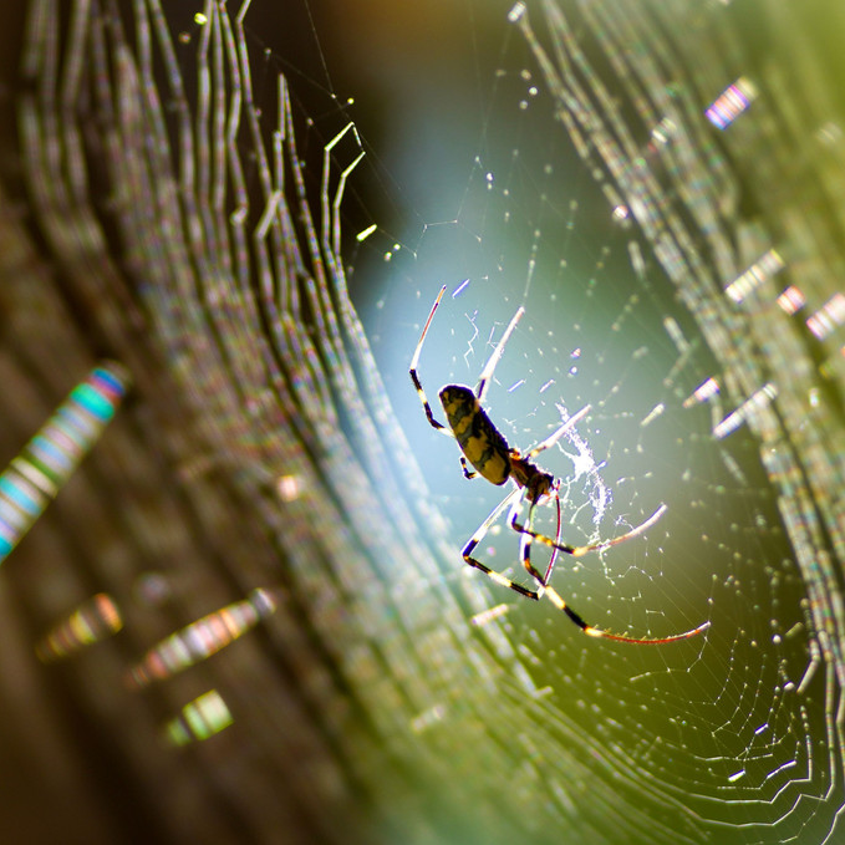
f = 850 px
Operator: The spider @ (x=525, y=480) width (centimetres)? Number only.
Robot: 3.2
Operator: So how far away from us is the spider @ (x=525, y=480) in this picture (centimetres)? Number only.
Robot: 15.3
